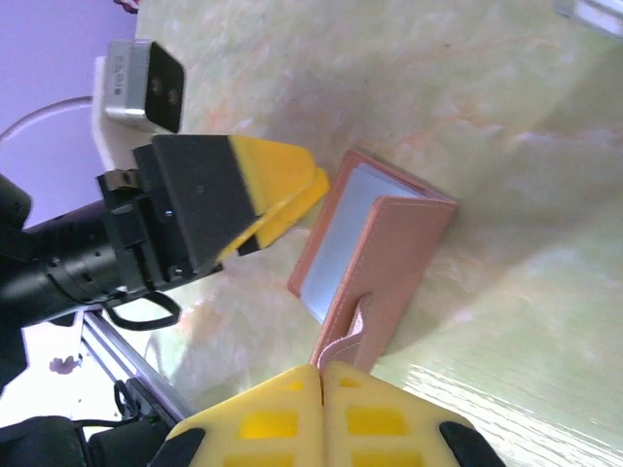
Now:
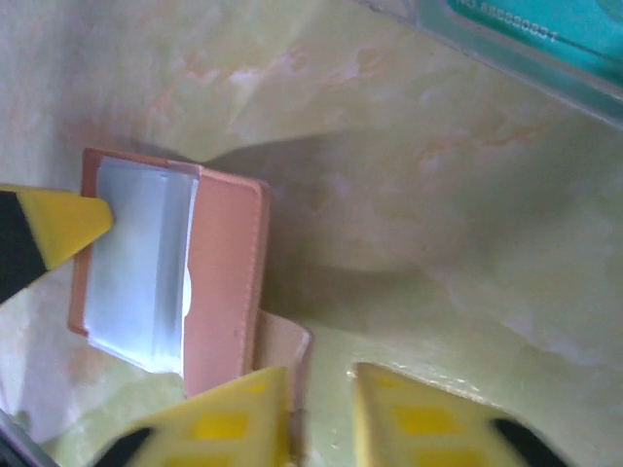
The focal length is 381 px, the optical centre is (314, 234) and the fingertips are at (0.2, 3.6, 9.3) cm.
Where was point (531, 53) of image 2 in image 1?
out of view
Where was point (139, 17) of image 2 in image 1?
[400, 59]
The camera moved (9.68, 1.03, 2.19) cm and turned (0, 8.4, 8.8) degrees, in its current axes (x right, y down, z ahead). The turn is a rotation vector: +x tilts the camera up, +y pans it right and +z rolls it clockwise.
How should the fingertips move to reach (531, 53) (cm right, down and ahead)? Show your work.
Match in image 1: out of view, so can't triangulate
Depth ≈ 9.1 cm
Right of the camera = (x - centre x) × depth / focal length = (531 - 314) × 9.1 / 381 = 5.2 cm
Down from the camera = (y - centre y) × depth / focal length = (53 - 234) × 9.1 / 381 = -4.3 cm
From the fingertips = (right, down, depth) - fingertips = (5.2, -4.3, 9.1) - (0.2, 3.6, 9.3) = (5.0, -7.9, -0.2) cm
Would the fingertips close on that exact spot? no
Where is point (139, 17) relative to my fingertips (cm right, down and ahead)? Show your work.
Match in image 1: (400, 59)
Lens distortion: small
Without the rotation = (400, 59) rotated by (0, -8.4, -8.8) degrees = (316, 55)
Shift in x = 316 - 139 = 177 px
Pixels from centre = 316 - 314 = 2 px
Depth = (focal length × move right - pixels from centre × move ahead) / shift = (381 × 9.68 - 2 × 2.19) / 177 = (3688.08 - 4.38) / 177 = 3683.7 / 177 = 20.8 cm
Right of the camera ≈ -9.7 cm
Down from the camera ≈ -12.0 cm
From the fingertips = (right, down, depth) - fingertips = (-9.7, -12.0, 20.8) - (0.2, 3.6, 9.3) = (-9.9, -15.6, 11.5) cm
Would the fingertips close on that exact spot? no
